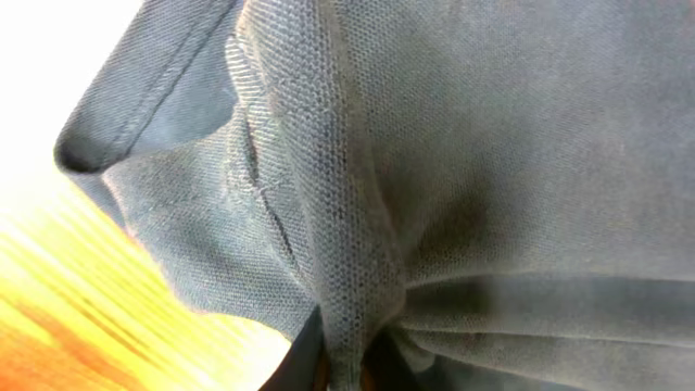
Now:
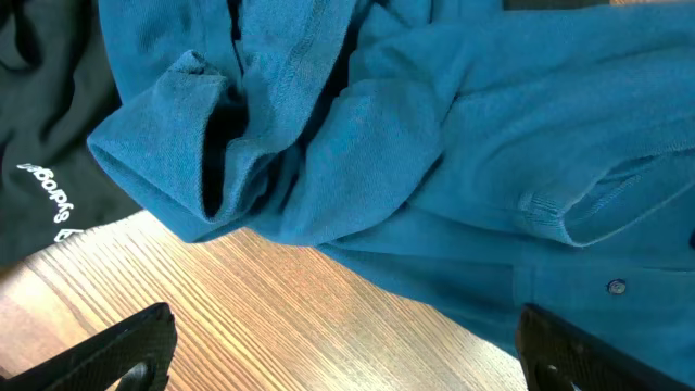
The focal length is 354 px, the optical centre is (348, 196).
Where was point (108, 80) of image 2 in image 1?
out of view
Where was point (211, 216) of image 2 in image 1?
moved
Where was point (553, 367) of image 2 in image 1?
on the gripper
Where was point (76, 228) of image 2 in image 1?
out of view
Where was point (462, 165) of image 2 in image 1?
out of view
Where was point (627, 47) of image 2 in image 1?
out of view
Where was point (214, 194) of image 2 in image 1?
moved
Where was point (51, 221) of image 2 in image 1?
out of view
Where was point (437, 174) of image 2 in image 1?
out of view
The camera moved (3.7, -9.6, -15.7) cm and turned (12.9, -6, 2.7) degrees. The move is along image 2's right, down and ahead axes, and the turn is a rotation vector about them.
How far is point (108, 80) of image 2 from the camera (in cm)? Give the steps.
Match in image 1: out of view, so can't triangulate
Estimated depth ≈ 23.4 cm
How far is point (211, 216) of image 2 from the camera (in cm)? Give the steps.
Match in image 1: it moved, so can't triangulate
Estimated depth ≈ 17.6 cm
